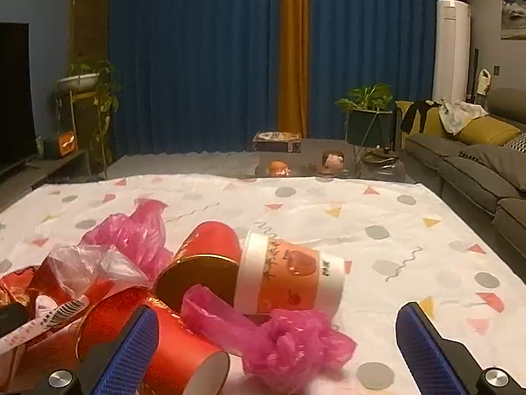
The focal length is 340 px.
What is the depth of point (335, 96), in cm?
304.4
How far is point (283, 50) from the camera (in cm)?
285.3
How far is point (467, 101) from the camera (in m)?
2.754
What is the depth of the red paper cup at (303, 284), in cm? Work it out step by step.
True size ~ 7.9 cm
Endpoints: (239, 271), (341, 292)
Size in the image = sqrt((341 - 239)**2 + (292 - 271)**2) = 104 px
Depth = focal length * true size / size in the image = 340 * 7.9 / 104 = 25.8 cm
